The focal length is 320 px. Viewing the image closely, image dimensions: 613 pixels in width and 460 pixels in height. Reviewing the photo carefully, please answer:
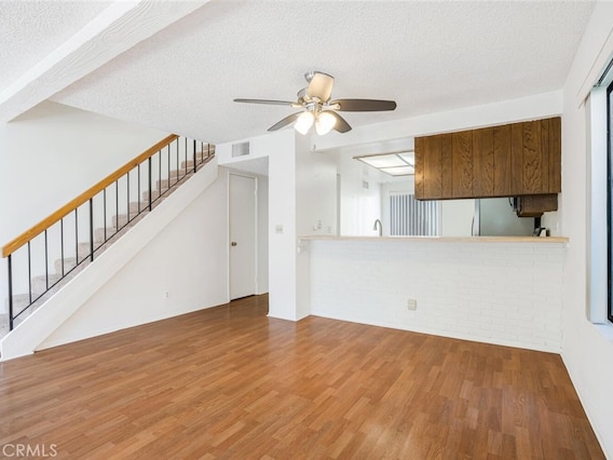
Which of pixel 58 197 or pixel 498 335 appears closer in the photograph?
pixel 498 335

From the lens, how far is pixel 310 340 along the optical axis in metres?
3.56

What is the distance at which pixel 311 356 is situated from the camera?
123 inches

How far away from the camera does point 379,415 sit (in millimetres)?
2135

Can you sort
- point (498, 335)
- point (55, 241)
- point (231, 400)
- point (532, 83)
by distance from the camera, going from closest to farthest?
1. point (231, 400)
2. point (532, 83)
3. point (498, 335)
4. point (55, 241)

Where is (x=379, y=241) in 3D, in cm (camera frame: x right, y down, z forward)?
(91, 14, 400)

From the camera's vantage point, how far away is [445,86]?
297 centimetres

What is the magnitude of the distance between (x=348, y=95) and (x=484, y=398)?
2838 mm

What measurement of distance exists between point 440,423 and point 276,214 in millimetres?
3120

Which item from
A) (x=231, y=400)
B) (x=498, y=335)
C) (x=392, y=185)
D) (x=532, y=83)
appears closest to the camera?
(x=231, y=400)

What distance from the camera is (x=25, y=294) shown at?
388cm

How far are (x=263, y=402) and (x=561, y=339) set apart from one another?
2.93 meters

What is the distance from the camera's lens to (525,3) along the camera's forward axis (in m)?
1.86

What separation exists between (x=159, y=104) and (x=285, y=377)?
3.01m

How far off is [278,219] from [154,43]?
2588 mm

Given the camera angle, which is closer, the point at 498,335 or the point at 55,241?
the point at 498,335

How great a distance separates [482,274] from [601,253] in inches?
60.1

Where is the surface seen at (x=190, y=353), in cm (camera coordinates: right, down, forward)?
(-117, 124, 321)

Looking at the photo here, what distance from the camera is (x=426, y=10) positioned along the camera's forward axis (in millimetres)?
1895

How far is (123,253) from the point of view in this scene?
12.9ft

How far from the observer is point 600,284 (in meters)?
2.03

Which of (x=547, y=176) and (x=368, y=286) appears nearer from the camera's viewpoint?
(x=547, y=176)

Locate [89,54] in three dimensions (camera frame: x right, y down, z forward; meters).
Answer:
(-1.53, -1.23, 2.24)
